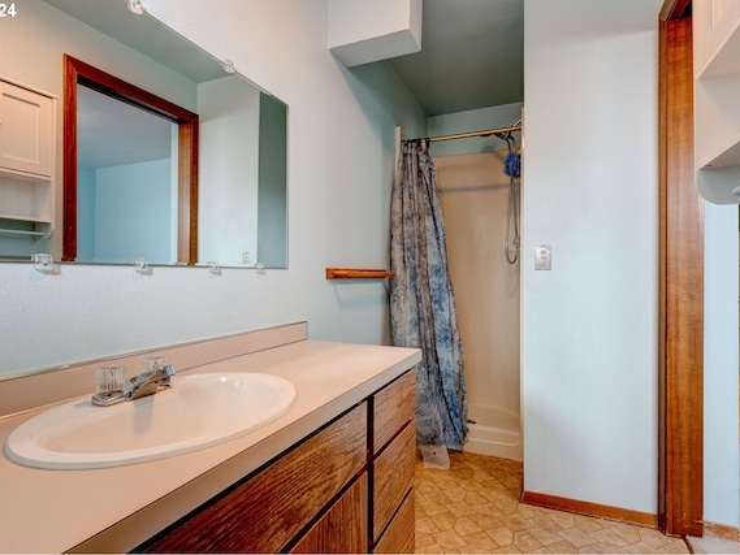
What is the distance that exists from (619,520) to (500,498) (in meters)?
0.51

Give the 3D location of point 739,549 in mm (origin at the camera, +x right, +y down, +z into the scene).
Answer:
(1470, 1081, 1530)

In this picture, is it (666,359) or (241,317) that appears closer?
(241,317)

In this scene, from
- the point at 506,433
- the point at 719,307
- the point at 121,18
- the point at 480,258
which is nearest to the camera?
the point at 121,18

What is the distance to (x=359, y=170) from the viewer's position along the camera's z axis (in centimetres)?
213

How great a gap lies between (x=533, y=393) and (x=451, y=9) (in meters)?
1.98

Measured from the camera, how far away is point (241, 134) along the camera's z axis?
4.26 feet

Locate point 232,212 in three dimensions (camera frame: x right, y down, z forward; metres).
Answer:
(-0.45, -0.21, 1.28)

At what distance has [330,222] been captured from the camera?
1836 mm

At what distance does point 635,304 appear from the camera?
1.71 meters

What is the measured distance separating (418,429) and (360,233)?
1222 millimetres

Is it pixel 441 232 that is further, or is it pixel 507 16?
pixel 441 232

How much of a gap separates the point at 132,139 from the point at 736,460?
8.02 feet

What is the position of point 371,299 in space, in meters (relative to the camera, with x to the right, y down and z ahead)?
(0.01, 0.13, 2.25)

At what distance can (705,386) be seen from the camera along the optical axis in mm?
1590

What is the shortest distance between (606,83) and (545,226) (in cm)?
68

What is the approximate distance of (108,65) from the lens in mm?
926

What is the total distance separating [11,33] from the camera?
2.48 ft

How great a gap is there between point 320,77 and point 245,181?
0.75m

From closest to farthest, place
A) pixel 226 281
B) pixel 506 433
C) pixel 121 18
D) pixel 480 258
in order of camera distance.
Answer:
pixel 121 18
pixel 226 281
pixel 506 433
pixel 480 258

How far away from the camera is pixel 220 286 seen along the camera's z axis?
3.96 ft

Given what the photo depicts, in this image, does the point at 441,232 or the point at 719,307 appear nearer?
the point at 719,307

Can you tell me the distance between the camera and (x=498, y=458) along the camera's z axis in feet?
7.95
